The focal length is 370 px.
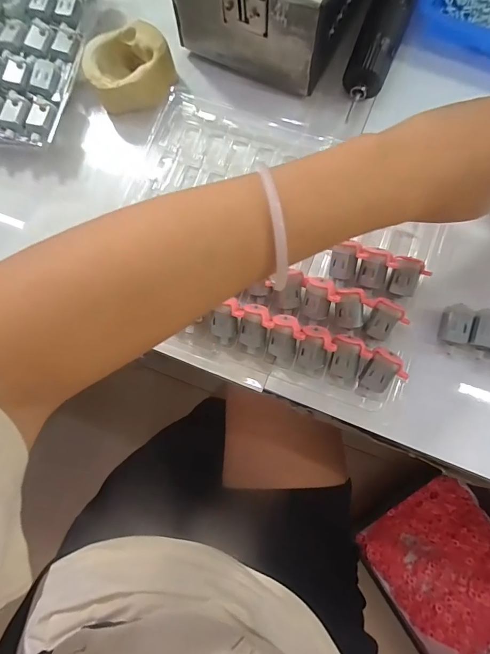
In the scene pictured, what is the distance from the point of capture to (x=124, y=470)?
0.517 meters

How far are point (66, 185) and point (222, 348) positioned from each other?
19.9 centimetres

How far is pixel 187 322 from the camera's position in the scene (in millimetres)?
179

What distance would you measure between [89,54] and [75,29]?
0.137 ft

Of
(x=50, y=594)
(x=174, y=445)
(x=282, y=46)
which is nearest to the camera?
(x=282, y=46)

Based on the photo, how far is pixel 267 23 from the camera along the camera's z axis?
0.273m

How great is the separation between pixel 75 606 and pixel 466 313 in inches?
16.62

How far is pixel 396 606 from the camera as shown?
89.5cm

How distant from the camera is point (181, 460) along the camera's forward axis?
1.763ft

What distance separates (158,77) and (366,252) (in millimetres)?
227

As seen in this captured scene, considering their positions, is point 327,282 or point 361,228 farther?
point 327,282

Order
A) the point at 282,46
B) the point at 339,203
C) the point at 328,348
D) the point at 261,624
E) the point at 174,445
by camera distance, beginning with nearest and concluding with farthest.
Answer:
the point at 339,203 → the point at 328,348 → the point at 282,46 → the point at 261,624 → the point at 174,445

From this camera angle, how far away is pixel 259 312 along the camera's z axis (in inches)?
9.98

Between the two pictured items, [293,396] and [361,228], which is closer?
[361,228]

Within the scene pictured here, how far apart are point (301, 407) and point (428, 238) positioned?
16.0 cm

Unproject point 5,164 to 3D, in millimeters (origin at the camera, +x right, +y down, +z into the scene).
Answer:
(-211, -143, 325)

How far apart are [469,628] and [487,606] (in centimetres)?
6.8

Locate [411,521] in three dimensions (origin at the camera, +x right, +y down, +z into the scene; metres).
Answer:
(0.430, 0.503, 0.952)

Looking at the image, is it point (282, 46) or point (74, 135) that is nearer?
point (282, 46)

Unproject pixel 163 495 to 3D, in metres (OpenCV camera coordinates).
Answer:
(-0.116, 0.238, 0.520)

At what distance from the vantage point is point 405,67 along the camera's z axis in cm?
32.0

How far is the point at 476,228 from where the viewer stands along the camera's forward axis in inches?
11.44

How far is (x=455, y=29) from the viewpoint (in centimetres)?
32.2
